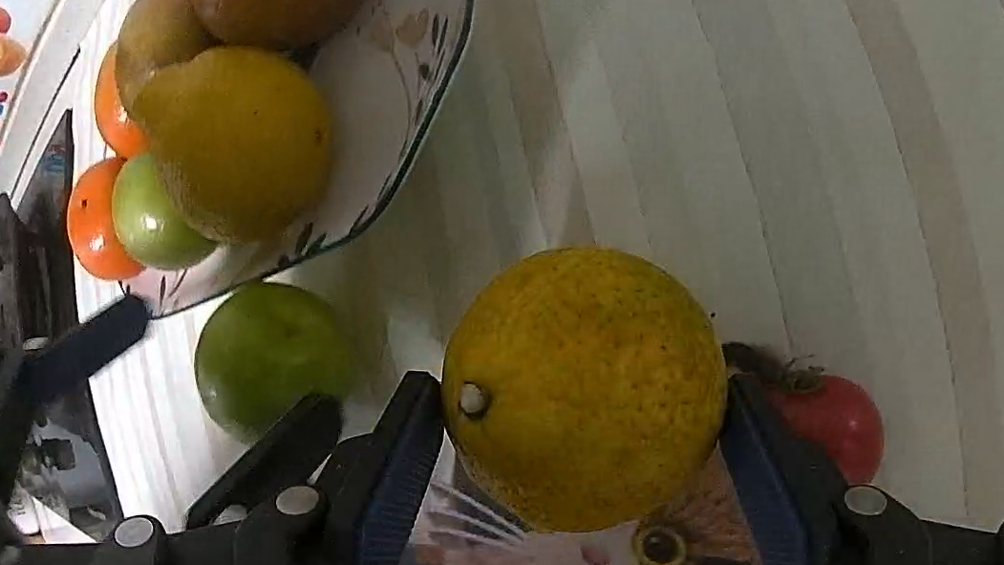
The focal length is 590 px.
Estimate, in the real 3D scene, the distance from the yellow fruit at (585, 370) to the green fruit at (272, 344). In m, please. approx. 0.112 metres
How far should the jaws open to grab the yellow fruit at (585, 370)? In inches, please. approx. 2.0 inches
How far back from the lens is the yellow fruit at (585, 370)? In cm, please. approx. 9.4 centimetres
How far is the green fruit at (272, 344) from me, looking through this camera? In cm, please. approx. 15.7 centimetres
